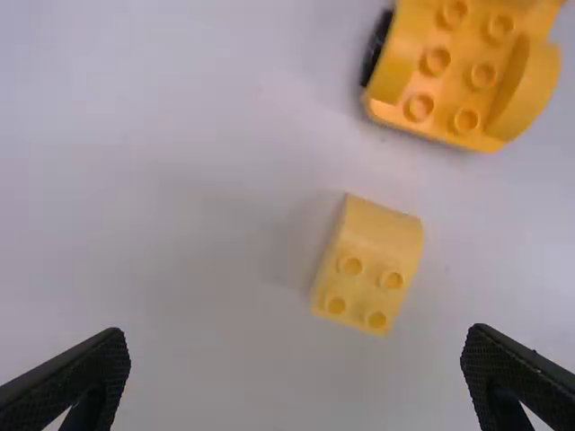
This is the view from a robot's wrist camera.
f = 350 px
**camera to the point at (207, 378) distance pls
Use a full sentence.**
From the viewpoint of this photo, the point at (207, 378) is 6.7 in away.

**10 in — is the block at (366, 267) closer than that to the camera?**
Yes.

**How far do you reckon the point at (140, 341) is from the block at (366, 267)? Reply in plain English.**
Straight-line distance, the point at (140, 341) to the block at (366, 267): 4.5 in.

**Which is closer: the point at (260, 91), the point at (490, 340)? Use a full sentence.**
Of the point at (260, 91) and the point at (490, 340), the camera is closer to the point at (490, 340).

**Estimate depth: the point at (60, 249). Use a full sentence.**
In camera coordinates, the point at (60, 249) has a depth of 6.3 in.

